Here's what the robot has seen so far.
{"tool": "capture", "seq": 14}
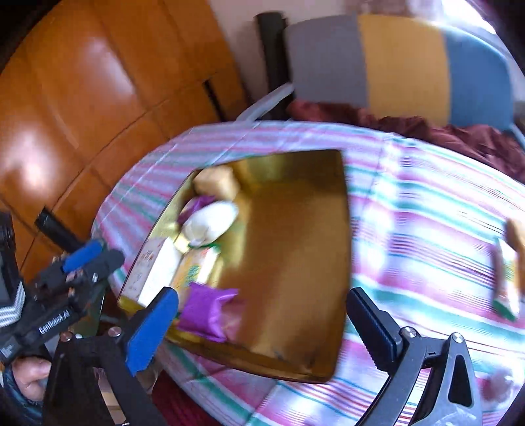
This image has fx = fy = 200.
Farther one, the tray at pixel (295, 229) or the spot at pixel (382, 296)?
Looks like the tray at pixel (295, 229).
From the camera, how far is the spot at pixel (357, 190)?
Its depth is about 27cm.
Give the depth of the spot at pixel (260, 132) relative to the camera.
About 48cm.
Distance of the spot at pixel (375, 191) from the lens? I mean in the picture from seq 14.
Close to 26cm.
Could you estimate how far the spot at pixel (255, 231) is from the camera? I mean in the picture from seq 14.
The camera is 27cm from the spot at pixel (255, 231).
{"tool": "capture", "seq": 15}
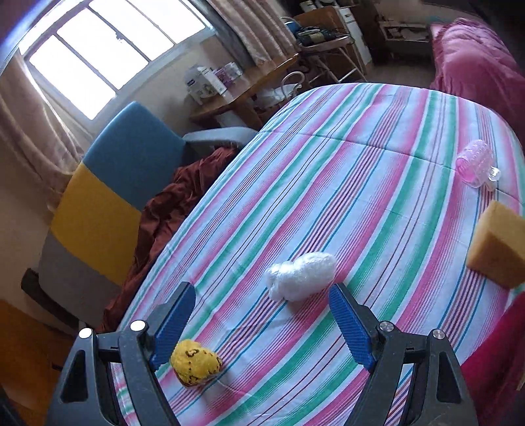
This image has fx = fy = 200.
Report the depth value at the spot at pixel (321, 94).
That's 43cm.
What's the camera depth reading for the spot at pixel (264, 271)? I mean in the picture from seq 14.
22cm from the camera.
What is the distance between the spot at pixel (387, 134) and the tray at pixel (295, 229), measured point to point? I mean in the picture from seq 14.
Best guess: 30cm.
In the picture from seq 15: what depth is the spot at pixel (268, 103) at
The camera is 100cm from the spot at pixel (268, 103).
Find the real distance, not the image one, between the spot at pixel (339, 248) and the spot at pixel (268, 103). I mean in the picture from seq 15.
Roughly 106cm.
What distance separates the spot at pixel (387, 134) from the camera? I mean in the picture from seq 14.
About 33cm from the camera.
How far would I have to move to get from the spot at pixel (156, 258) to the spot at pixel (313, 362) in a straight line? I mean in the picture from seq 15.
I'd say 41cm.
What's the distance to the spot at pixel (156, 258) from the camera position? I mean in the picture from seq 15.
Close to 43cm.
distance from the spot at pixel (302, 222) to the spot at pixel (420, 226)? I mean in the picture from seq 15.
Best guess: 15cm.
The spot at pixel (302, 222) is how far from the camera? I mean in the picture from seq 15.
The spot at pixel (302, 222) sits about 26cm away.
